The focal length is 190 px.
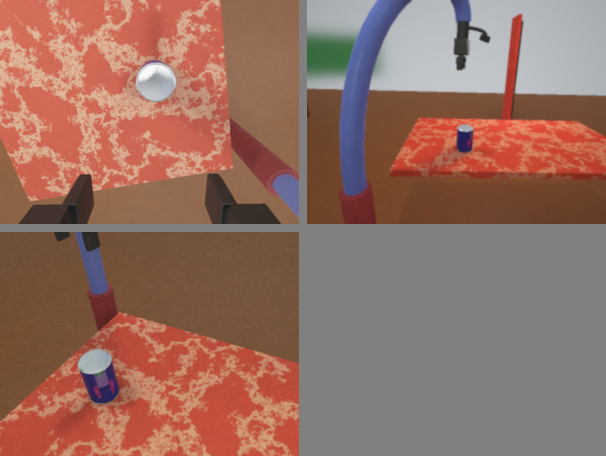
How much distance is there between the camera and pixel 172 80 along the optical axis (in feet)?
1.169

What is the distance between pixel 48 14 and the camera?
423 millimetres

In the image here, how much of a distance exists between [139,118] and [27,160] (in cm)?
32.8

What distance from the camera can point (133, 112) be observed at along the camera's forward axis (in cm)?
49.0

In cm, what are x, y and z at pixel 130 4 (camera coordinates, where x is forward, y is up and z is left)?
(41.7, 23.1, 4.2)

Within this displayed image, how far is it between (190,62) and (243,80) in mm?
777

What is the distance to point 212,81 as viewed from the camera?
0.467 metres

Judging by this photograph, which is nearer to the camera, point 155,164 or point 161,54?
point 161,54

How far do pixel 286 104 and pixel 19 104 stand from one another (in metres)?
1.299

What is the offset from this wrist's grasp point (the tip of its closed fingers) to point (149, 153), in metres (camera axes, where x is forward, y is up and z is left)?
(0.398, -0.061, 0.001)

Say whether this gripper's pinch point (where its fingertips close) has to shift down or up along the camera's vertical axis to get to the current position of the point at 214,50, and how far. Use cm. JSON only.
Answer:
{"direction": "up", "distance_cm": 19.1}

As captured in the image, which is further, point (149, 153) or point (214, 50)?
point (149, 153)

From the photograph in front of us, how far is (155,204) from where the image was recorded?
1352 mm

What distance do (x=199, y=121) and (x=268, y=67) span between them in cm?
82.7

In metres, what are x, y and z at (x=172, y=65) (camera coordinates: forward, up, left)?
(0.456, 0.108, -0.054)

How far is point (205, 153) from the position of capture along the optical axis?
525mm

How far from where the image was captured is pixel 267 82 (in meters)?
1.101

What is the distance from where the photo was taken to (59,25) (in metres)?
0.430

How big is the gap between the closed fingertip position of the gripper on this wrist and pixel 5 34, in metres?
0.497

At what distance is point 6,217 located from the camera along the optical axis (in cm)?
138.1

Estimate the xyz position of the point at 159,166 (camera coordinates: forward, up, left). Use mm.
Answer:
(537, -150, -29)

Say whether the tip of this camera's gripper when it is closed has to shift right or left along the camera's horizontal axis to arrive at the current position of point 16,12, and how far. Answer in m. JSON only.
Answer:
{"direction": "left", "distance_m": 0.288}

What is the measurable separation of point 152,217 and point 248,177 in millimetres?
712

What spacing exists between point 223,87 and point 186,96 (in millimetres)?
91
